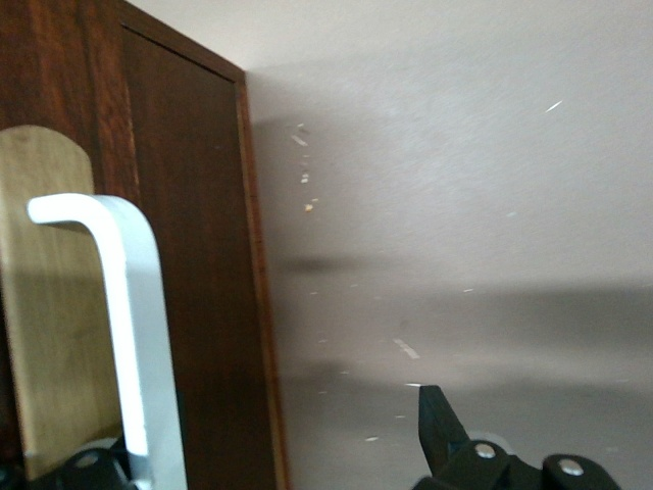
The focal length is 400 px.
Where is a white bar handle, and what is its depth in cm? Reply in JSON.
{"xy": [116, 224], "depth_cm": 10.7}
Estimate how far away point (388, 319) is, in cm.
23.6
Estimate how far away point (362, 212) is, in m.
0.236
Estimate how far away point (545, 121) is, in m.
0.196
